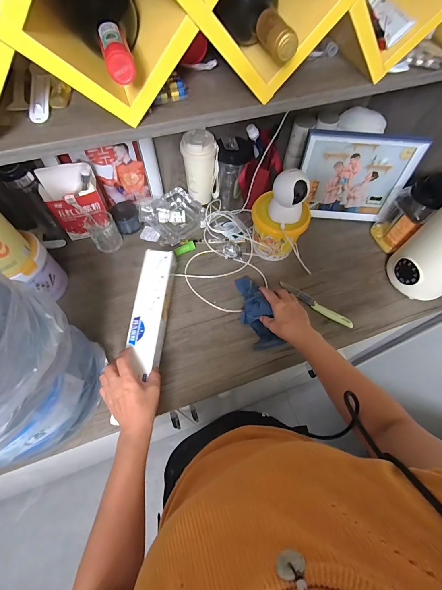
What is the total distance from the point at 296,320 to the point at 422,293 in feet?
1.161

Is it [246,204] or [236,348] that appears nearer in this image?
[236,348]

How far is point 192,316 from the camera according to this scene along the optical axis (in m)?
0.653

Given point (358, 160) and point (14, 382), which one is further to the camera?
point (358, 160)

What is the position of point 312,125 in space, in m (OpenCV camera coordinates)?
(0.249, -0.458, 0.746)

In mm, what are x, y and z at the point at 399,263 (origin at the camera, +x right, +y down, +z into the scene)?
(425, -75, 656)

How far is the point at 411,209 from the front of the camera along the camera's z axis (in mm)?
655

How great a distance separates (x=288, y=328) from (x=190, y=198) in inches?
19.09

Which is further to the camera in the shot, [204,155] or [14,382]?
[204,155]

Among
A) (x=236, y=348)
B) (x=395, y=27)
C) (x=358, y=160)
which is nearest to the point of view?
(x=395, y=27)

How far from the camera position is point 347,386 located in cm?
45.4

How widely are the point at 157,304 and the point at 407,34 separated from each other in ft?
1.864

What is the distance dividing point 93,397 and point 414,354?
3.604 ft

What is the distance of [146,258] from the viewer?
1.916 feet

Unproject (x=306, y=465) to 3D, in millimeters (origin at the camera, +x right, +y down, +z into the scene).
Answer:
(86, 172, 279)

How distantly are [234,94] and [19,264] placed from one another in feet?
1.603

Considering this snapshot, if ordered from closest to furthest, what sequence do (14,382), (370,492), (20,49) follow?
(370,492) < (20,49) < (14,382)

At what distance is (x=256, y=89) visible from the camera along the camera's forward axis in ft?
1.227

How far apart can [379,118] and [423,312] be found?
0.516 m

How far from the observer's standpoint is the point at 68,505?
47.82 inches

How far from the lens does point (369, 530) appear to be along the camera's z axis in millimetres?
200

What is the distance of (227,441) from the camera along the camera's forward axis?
44.9 cm

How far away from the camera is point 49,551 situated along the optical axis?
1163mm
